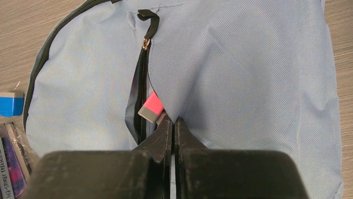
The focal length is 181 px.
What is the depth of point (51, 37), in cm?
27.2
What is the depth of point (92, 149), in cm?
26.4
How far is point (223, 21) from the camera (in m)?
0.170
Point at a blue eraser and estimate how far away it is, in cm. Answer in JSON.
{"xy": [11, 103], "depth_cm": 37.0}
